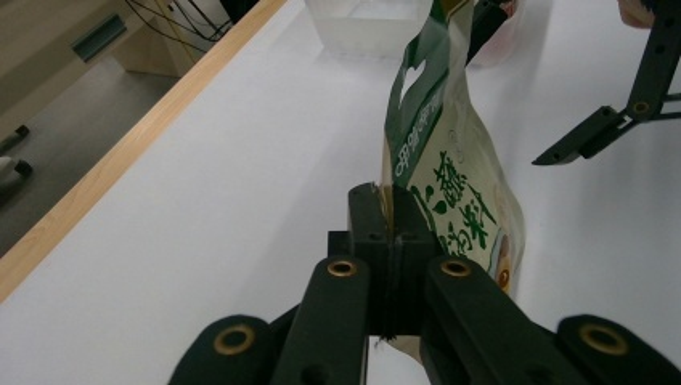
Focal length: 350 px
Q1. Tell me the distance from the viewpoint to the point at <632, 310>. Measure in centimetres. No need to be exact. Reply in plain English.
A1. Close to 20 cm.

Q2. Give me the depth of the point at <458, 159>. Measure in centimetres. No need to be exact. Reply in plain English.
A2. Estimated at 16 cm.

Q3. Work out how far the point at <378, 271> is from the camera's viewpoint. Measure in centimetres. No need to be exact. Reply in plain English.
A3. The depth is 8 cm.

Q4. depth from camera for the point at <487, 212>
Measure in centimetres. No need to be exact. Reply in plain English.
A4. The depth is 17 cm.

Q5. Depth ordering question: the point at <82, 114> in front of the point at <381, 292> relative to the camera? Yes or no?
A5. no

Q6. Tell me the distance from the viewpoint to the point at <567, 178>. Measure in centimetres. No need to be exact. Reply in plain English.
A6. The depth is 25 cm.

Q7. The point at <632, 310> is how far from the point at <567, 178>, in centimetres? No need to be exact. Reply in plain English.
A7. Around 10 cm, point to point.

